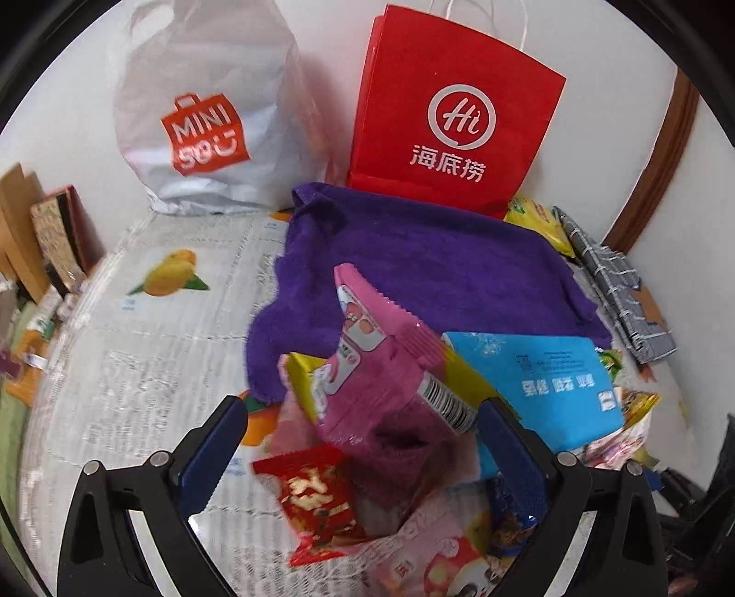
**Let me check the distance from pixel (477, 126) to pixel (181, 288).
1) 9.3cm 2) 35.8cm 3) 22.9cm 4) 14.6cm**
2) 35.8cm

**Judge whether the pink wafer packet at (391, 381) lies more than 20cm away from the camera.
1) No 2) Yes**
1) No

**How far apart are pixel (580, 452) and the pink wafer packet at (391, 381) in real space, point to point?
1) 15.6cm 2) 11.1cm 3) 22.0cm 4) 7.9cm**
3) 22.0cm

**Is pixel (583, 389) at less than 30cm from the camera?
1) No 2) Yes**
2) Yes

